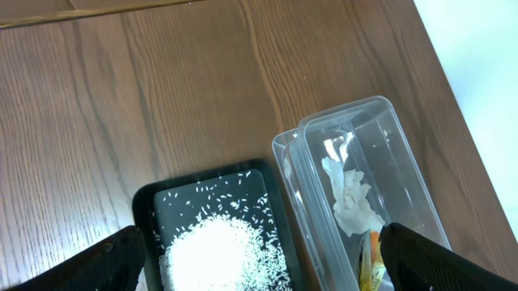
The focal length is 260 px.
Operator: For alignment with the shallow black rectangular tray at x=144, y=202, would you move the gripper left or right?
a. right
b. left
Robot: b.
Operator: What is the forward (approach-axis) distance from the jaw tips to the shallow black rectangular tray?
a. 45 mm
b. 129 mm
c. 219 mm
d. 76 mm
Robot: c.
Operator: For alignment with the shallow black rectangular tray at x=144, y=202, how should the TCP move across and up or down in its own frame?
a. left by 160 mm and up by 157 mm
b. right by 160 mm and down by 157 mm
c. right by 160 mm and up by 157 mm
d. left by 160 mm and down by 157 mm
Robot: d.
